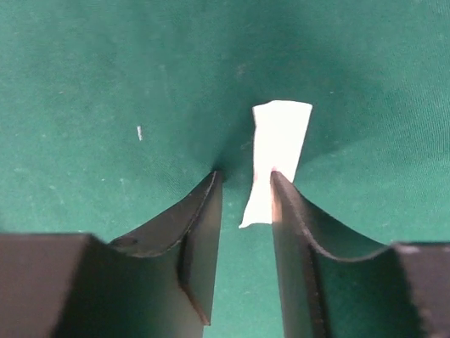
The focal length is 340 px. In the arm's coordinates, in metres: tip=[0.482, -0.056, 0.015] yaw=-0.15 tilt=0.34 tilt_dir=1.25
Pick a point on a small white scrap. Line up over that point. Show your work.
Small white scrap: at (281, 121)
Spot straight below the gripper: (244, 178)
Error right in the image ≈ 0.015 m
Error up in the image ≈ 0.030 m
Image right, in the arm's axes = (cos(yaw), sin(yaw)) = (cos(-0.15), sin(-0.15)) = (0.989, -0.149)
Image up, in the arm's axes = (-sin(yaw), cos(yaw)) = (0.149, 0.989)
Move = error right * image right + error up * image up = 0.015 * (0.989, -0.149) + 0.030 * (0.149, 0.989) = (0.019, 0.027) m
Target = tip + move = (0.482, -0.056) + (0.019, 0.027) = (0.501, -0.029) m
Distance to move = sqrt(0.019^2 + 0.027^2) = 0.033 m
Already lined up (within 0.02 m)? 0.033 >= 0.02, so no
